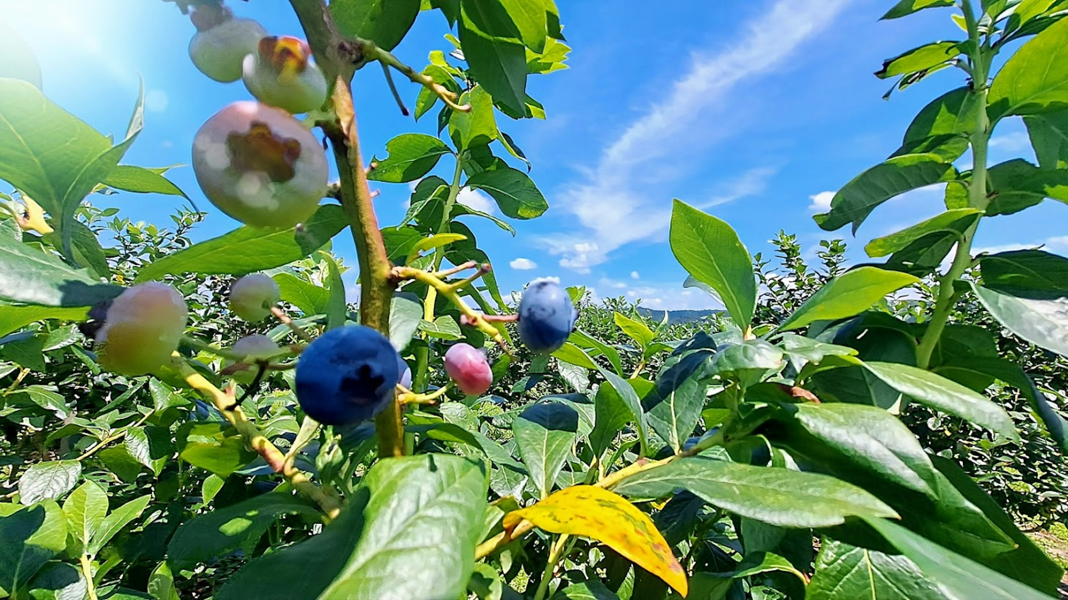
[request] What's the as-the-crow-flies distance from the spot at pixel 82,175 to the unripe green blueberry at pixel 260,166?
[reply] 3.6 cm
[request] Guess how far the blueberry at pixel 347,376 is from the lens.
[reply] 9.0 cm
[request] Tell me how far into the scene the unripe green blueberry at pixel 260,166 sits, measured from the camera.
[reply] 8.5 cm
